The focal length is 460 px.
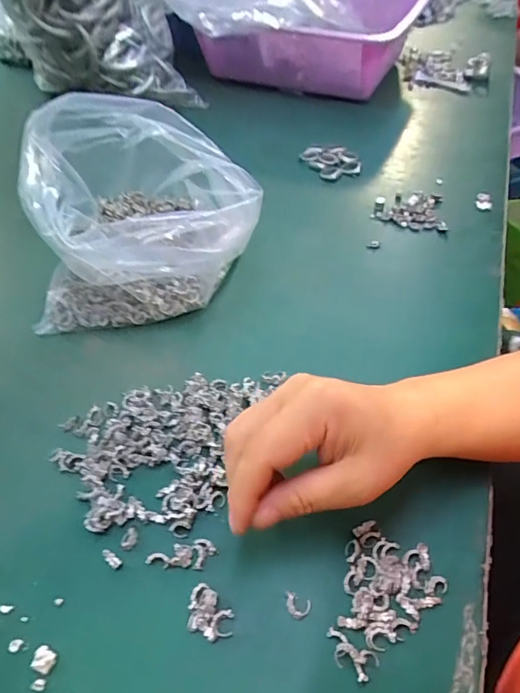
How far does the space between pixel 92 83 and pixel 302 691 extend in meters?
0.680

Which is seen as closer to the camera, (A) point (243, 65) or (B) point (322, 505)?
(B) point (322, 505)

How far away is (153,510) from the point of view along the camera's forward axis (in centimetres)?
27.3

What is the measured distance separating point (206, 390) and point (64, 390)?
106 mm

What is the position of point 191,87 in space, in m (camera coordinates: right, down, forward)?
(-0.090, -0.342, 0.652)

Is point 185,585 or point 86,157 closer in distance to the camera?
point 185,585

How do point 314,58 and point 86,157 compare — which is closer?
point 86,157

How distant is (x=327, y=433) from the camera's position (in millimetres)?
213

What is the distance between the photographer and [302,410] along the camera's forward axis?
0.704 ft

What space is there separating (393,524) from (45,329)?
0.308 meters

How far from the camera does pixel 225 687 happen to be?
0.686 ft

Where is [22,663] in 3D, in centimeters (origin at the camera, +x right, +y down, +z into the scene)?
(-12.0, 16.0, 22.3)

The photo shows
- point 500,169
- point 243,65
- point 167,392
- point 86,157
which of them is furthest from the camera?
point 243,65

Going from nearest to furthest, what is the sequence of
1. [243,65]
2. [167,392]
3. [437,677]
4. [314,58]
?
[437,677]
[167,392]
[314,58]
[243,65]

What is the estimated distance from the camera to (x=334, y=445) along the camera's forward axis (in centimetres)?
21.5

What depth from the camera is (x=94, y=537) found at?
0.266 metres

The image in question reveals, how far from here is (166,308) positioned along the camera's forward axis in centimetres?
38.0

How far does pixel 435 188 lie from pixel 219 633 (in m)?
0.450

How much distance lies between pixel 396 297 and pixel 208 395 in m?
0.191

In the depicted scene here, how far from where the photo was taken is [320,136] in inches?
22.07

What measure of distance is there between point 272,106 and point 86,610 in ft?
2.024

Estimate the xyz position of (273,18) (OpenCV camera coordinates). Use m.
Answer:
(0.018, -0.391, 0.587)

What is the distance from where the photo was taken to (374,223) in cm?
45.9
